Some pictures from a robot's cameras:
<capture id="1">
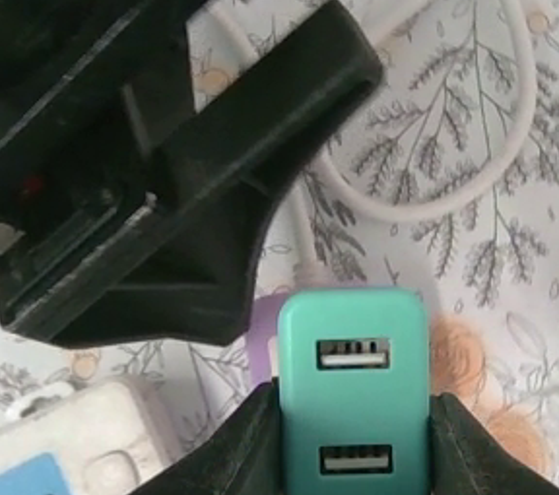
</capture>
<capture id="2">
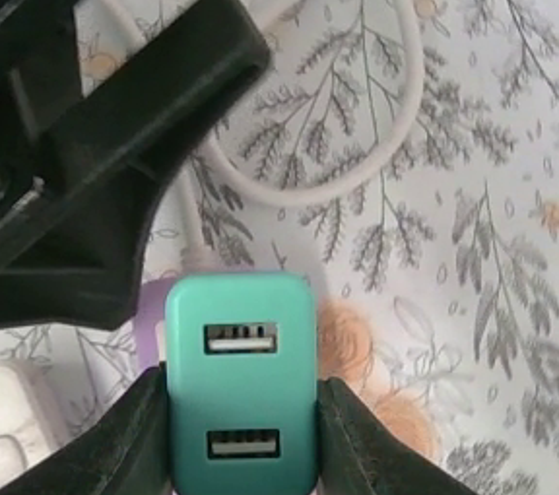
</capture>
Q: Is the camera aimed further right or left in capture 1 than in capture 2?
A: left
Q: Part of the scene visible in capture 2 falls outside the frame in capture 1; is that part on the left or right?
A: right
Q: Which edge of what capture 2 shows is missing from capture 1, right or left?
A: right
